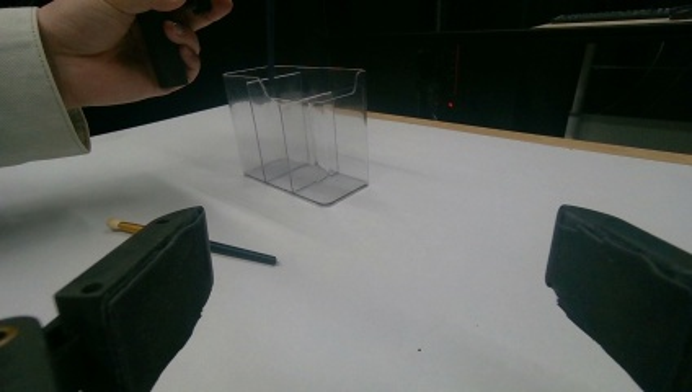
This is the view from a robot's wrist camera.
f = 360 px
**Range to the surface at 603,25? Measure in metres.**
0.944 m.

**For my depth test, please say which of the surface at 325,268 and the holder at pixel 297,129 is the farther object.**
The holder at pixel 297,129 is further away.

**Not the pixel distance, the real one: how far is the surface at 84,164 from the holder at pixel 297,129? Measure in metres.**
0.331 m

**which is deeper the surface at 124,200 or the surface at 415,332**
That's the surface at 124,200.

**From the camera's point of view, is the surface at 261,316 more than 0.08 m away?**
yep

